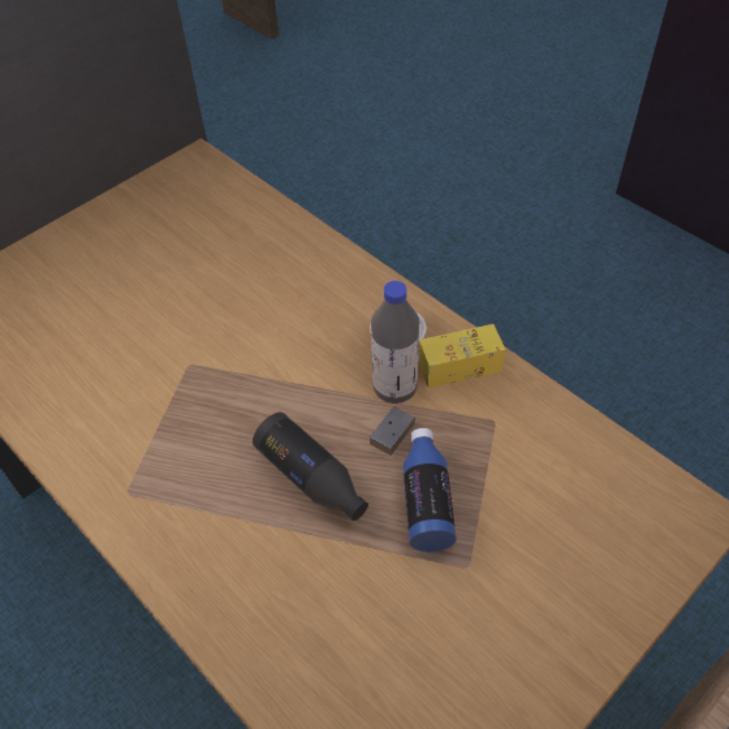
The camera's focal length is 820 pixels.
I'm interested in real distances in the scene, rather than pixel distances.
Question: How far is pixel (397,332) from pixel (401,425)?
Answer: 15 cm.

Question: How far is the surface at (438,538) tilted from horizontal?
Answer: 90°.

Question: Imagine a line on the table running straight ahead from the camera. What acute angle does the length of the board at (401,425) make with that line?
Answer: 36°.

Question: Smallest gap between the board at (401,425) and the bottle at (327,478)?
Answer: 6 cm.

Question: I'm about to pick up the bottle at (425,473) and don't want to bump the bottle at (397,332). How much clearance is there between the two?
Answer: 8 cm.

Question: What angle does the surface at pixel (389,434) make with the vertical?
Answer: 89°.

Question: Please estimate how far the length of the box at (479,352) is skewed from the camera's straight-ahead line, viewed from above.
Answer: 78°.

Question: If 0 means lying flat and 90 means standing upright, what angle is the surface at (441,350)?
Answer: 0°.

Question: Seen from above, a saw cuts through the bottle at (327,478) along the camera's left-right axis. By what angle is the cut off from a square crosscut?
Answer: 42°.

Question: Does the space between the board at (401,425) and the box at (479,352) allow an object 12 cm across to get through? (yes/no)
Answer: No.

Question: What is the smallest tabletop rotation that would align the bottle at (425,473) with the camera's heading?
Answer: 0°.

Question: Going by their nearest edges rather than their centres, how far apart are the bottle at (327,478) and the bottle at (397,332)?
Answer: 13 cm.

